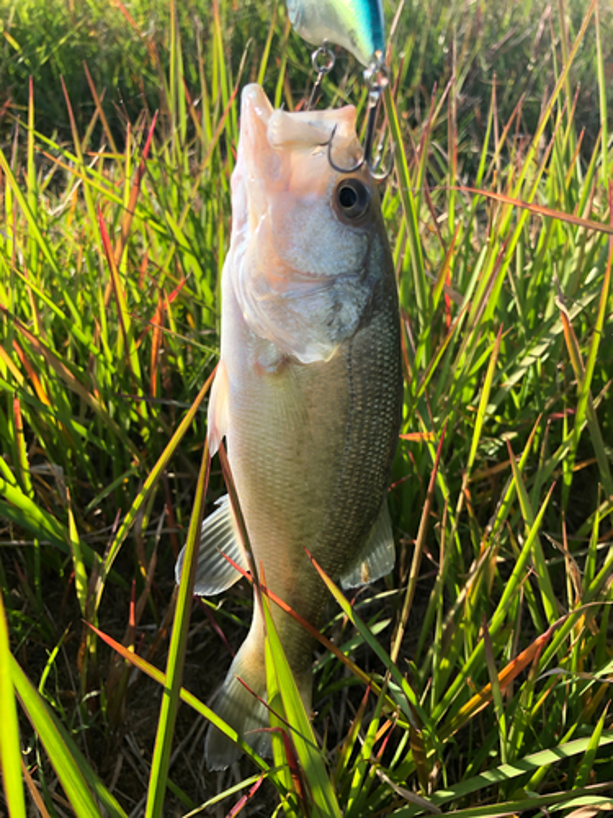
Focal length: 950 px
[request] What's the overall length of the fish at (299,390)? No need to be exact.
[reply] approx. 25 centimeters
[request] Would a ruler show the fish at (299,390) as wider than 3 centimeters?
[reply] yes
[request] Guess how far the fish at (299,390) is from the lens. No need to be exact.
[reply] approx. 36 centimeters
